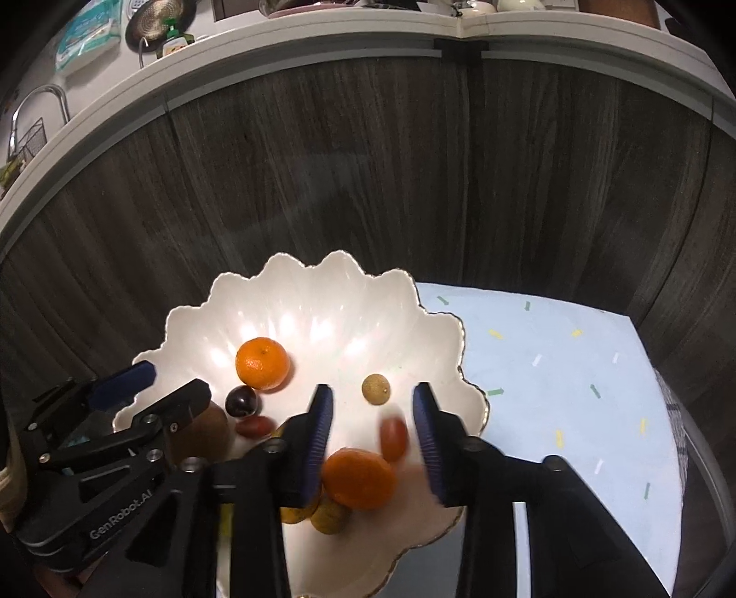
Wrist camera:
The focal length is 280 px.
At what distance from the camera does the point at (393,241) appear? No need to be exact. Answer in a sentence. In this image, the depth of the point at (393,241) is roughly 49cm.
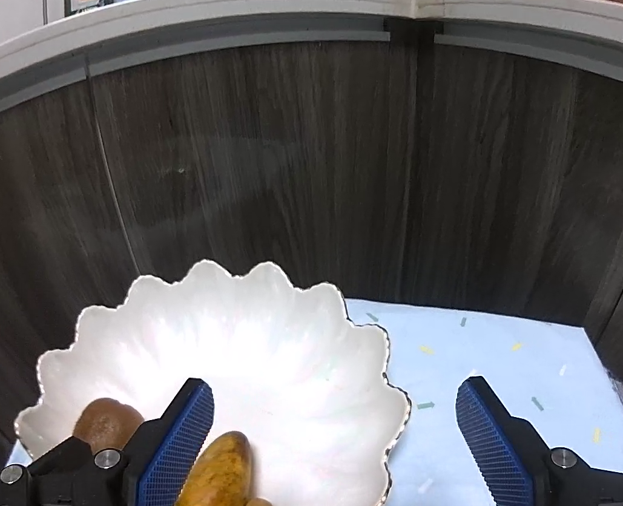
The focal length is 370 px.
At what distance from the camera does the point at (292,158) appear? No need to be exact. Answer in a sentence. In this image, the depth of the point at (292,158) is roughly 49cm.
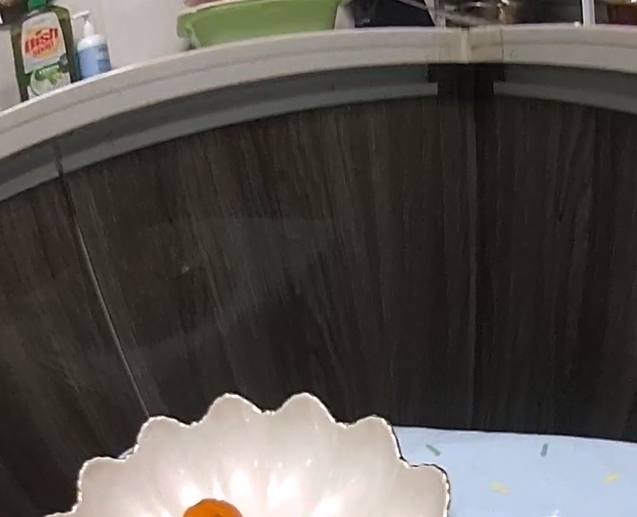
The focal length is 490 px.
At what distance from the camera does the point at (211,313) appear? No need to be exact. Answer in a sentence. In this image, the depth of the point at (211,313) is roughly 50cm.
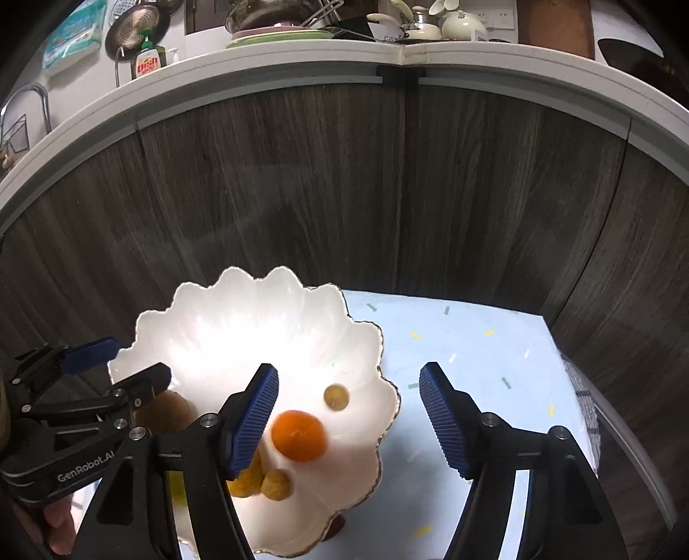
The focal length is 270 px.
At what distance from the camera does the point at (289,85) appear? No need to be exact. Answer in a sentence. In this image, the depth of the point at (289,85) is roughly 29cm.
